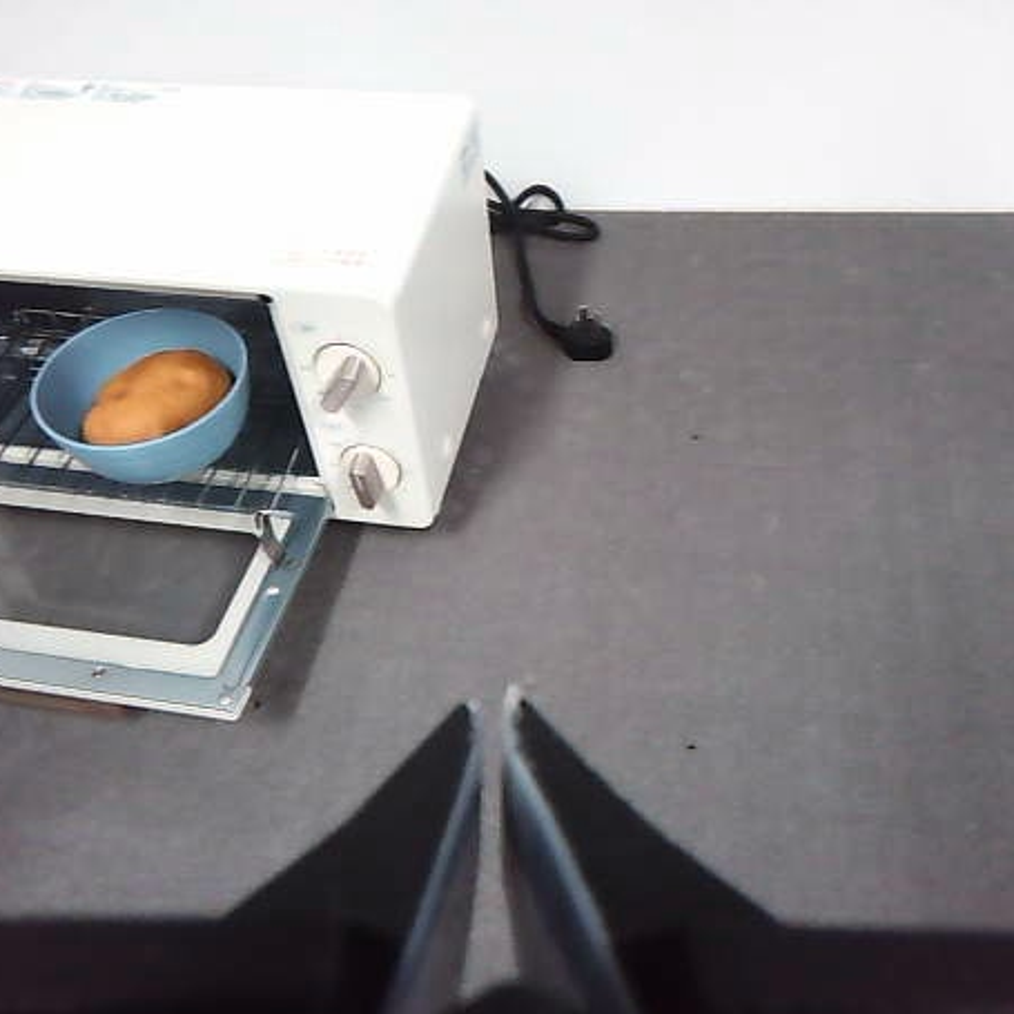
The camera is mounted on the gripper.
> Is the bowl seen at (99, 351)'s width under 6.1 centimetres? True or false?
False
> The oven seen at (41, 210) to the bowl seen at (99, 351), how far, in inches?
3.2 inches
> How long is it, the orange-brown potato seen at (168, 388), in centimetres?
8.2 centimetres
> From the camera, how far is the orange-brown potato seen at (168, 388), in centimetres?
55.4 centimetres
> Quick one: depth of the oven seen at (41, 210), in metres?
0.555 metres
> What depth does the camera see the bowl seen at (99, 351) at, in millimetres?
590 millimetres
